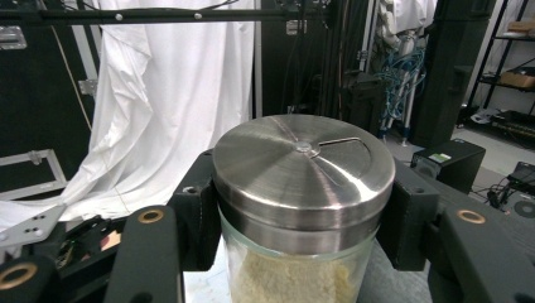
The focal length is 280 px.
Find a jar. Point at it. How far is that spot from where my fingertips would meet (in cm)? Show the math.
Where the fingertips would meet: pixel (289, 166), depth: about 11.2 cm
Jar: pixel (303, 176), depth: about 7.2 cm
Forward = object depth - fingertip depth = 7.2 - 11.2 = -4.0 cm
Right of the fingertips: about 0.1 cm
Down from the fingertips: about 0.0 cm
Straight-line distance = sqrt(forward^2 + right^2 + down^2) = sqrt((-4.0)^2 + 0.1^2 + 0.0^2) = 4.0 cm
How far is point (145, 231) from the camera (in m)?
0.061
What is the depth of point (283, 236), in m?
0.067
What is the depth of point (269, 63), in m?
1.885
